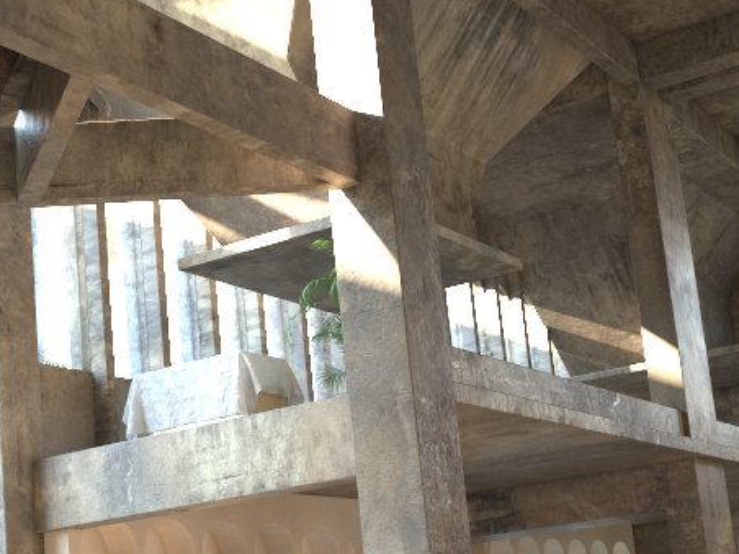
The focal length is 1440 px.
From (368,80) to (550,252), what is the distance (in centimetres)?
1282

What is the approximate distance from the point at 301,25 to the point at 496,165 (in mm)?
7468

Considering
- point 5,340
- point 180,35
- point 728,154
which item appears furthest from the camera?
point 728,154

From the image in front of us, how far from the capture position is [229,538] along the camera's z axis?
16351 millimetres

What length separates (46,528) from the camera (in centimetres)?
1387

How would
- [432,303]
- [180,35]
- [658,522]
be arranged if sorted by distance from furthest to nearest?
[658,522]
[432,303]
[180,35]

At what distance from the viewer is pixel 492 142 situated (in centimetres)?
1836

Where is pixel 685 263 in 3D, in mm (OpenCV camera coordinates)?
(4177, -162, 19047)

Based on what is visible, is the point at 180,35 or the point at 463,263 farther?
the point at 463,263

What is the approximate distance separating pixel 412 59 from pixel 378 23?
579 millimetres

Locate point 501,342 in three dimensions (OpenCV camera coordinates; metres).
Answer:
(2.19, 1.10, 23.91)

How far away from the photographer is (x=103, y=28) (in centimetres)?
958

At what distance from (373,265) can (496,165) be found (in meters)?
10.00

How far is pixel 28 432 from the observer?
14176 mm

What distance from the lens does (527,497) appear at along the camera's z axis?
1877 centimetres

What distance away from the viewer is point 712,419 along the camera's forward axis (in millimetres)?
18619

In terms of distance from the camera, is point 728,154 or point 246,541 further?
point 728,154

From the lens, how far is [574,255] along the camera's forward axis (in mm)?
24562

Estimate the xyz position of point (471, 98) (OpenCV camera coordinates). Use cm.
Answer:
(123, -214, 1753)

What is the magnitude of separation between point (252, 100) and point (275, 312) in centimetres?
5051

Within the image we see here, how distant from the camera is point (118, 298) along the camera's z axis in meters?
35.7

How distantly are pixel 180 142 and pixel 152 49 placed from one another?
207 cm

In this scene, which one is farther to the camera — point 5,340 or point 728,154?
point 728,154
